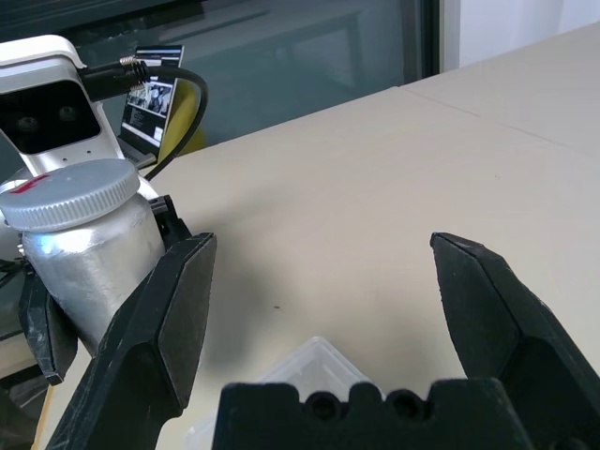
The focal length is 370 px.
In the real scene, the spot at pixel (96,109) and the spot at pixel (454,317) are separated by 7.2 inches, point to point.
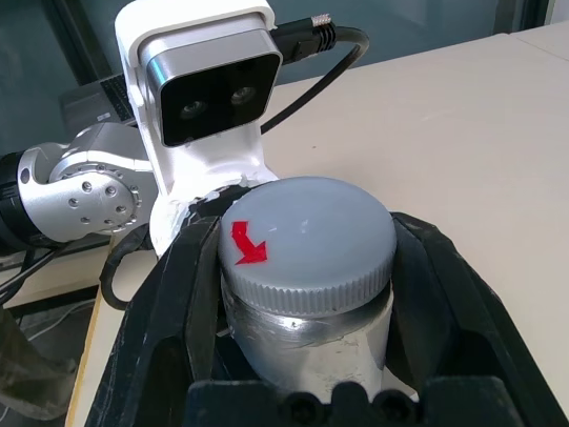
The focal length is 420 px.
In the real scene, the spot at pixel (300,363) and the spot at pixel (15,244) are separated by 8.3 inches, point to point.
